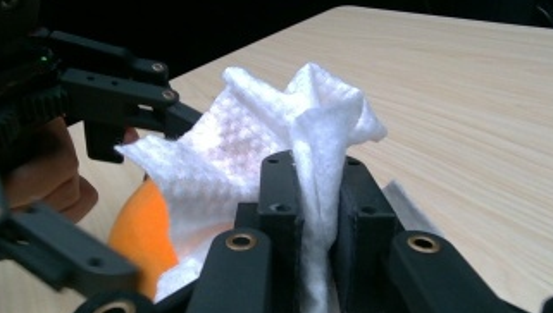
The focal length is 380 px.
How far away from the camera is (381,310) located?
0.073 meters

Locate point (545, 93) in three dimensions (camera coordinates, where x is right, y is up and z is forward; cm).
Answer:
(24.0, 5.6, 33.4)

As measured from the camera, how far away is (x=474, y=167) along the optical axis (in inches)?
10.88

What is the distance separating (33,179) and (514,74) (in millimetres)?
411

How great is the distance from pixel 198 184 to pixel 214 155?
0.020 meters

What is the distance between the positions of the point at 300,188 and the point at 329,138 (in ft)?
0.043

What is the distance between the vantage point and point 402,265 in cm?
6.2

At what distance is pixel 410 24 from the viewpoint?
535mm

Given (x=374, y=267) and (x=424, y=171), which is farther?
(x=424, y=171)

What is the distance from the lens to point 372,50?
0.486 m

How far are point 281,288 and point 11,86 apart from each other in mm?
139

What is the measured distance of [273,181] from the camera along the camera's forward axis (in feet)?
0.273

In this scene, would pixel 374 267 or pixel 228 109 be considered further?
pixel 228 109

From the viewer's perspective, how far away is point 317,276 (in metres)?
0.081

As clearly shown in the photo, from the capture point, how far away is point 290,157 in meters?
0.094

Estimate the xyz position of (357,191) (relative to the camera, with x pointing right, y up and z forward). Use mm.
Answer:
(17, -8, 81)

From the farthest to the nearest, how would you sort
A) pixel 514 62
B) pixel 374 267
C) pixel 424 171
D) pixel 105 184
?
1. pixel 514 62
2. pixel 105 184
3. pixel 424 171
4. pixel 374 267

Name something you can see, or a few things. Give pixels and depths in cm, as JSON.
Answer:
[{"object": "embossed wipe", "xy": [252, 145], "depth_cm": 11.1}]
